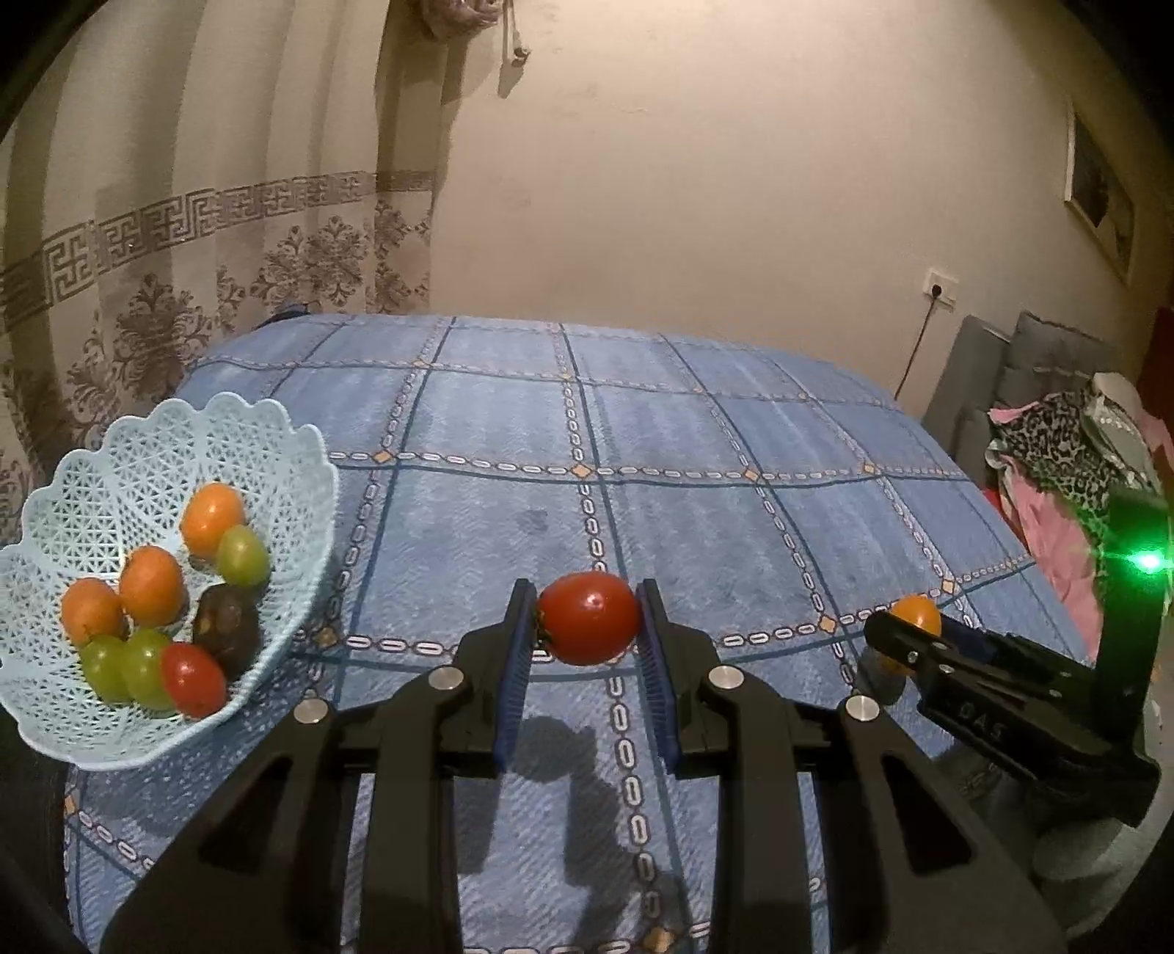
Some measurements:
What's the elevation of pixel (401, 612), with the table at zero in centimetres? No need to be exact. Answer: 0 cm.
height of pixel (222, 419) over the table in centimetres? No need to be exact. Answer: 4 cm.
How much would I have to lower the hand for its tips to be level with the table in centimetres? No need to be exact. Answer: 7 cm.
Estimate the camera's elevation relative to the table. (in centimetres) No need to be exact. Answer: 17 cm.
